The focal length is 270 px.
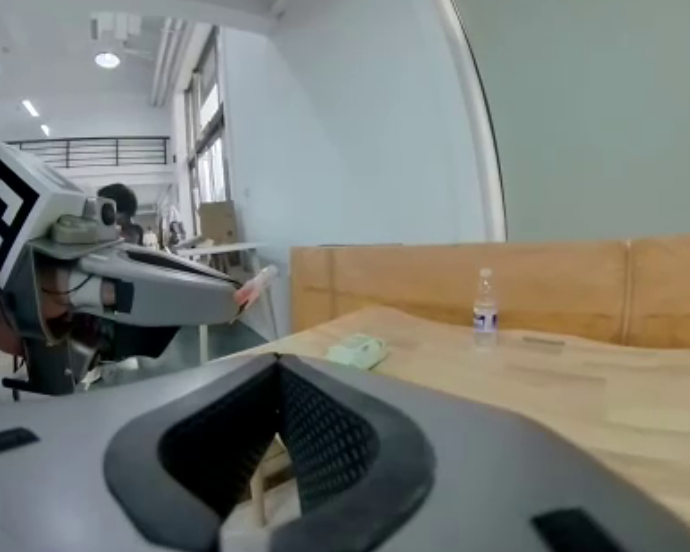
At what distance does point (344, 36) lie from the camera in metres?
1.133

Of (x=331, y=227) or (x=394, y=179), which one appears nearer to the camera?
(x=394, y=179)

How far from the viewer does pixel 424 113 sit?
978mm

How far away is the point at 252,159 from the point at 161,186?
14.374 feet

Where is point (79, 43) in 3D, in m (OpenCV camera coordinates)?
(-4.890, -4.301, 2.342)

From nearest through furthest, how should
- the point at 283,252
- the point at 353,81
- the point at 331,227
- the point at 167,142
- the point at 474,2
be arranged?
the point at 474,2
the point at 353,81
the point at 331,227
the point at 283,252
the point at 167,142

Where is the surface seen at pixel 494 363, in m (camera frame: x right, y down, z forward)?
(0.394, 0.235, 0.696)

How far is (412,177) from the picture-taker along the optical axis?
3.613 ft

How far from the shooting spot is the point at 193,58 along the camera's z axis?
360.4 cm

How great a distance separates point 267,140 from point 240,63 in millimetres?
1128

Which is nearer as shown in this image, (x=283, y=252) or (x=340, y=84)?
(x=340, y=84)

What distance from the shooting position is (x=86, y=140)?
12.063 feet

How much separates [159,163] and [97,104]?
6.602 feet

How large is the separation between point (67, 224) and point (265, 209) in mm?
2116

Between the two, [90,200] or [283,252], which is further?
[283,252]

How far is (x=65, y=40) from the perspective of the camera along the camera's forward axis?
6.817ft

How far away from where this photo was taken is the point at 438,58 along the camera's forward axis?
85.6cm

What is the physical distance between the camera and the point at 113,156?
4.161 meters

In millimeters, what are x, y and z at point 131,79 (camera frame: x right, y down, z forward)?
(-4643, -4309, 3793)

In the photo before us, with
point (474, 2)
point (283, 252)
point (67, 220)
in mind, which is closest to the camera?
point (67, 220)

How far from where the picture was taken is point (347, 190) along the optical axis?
1.399 m

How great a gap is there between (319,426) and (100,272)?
0.143 meters

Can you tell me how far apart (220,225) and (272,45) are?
1734 millimetres
